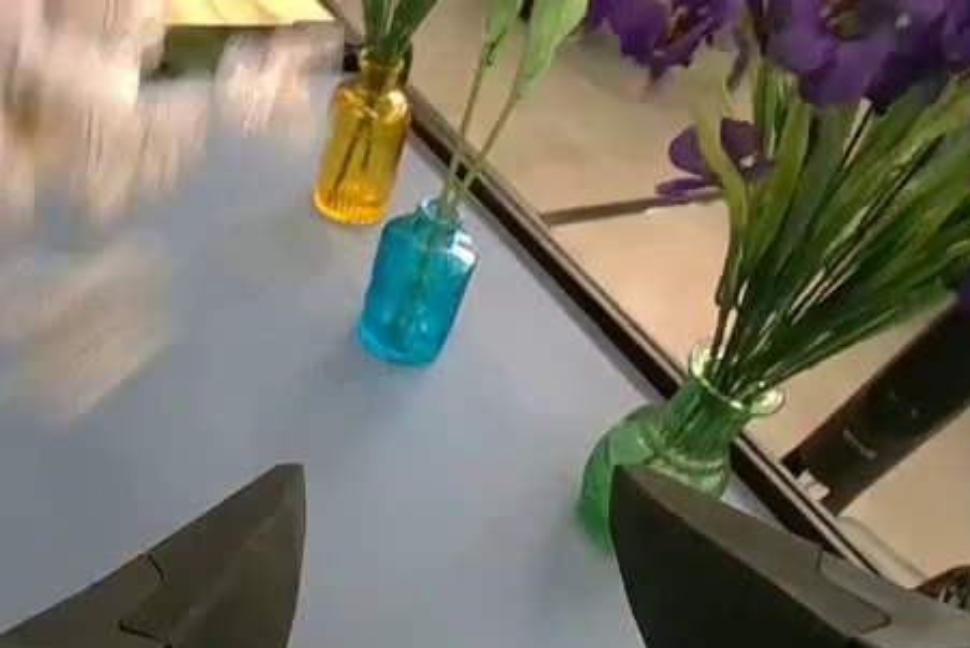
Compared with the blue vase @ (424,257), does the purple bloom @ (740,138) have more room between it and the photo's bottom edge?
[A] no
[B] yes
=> [B] yes
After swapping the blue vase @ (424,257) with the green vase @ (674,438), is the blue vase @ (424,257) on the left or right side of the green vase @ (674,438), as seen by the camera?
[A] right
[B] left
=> [A] right
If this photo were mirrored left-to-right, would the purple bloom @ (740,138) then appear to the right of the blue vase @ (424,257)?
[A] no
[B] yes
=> [A] no
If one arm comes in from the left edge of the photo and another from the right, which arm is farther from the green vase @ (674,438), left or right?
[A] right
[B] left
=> [B] left
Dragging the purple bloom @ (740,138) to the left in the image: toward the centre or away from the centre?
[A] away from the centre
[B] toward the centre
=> [B] toward the centre
